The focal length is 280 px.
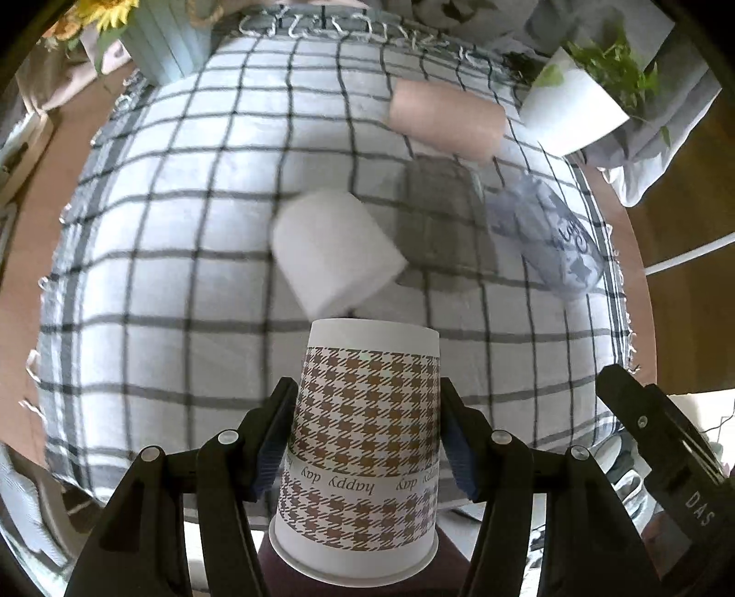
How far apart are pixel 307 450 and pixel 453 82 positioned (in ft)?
1.526

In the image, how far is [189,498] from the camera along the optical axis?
5.84 inches

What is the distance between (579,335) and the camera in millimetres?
255

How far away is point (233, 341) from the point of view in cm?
18.1

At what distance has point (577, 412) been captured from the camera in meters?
0.236

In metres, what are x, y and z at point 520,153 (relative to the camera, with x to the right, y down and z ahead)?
(0.210, -0.213, 0.292)

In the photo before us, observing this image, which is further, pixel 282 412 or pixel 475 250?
pixel 475 250

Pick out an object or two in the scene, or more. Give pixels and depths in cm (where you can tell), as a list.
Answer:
- smoky glass (444,219)
- pink cup (446,117): 20.5 cm
- white cup (334,247): 14.4 cm
- clear printed cup (547,229)
- checked cloth (183,229): 18.5 cm
- brown houndstooth paper cup (362,451): 7.7 cm

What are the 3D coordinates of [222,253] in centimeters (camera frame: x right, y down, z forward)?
(-10.6, -4.4, 19.0)

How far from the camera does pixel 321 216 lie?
14.9 centimetres

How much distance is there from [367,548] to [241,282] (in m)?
0.180

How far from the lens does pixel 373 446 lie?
7.7 centimetres

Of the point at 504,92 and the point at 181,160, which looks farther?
the point at 504,92

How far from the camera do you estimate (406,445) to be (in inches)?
3.12

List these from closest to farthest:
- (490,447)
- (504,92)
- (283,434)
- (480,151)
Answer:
(490,447), (283,434), (480,151), (504,92)

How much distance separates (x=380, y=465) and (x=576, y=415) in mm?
292

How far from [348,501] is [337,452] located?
0.054ft

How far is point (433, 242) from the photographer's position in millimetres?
230
